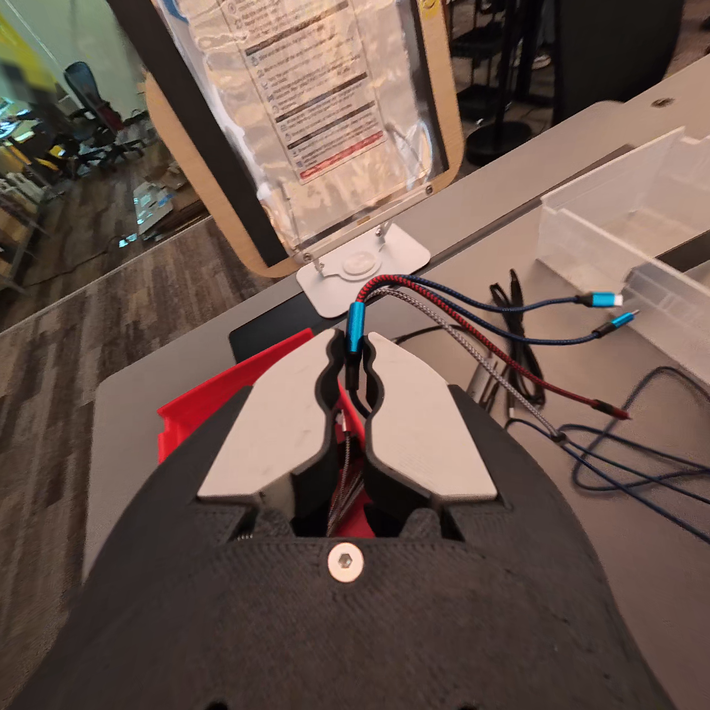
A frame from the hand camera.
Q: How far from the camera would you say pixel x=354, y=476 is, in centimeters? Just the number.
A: 34.5
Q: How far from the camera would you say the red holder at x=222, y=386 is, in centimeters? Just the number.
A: 37.7
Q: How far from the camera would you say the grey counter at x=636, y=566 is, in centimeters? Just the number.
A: 26.4
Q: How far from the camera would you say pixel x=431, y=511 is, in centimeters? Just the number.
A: 6.0
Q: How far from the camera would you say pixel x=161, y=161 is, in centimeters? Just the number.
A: 365.3
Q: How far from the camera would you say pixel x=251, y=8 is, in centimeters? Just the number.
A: 28.3
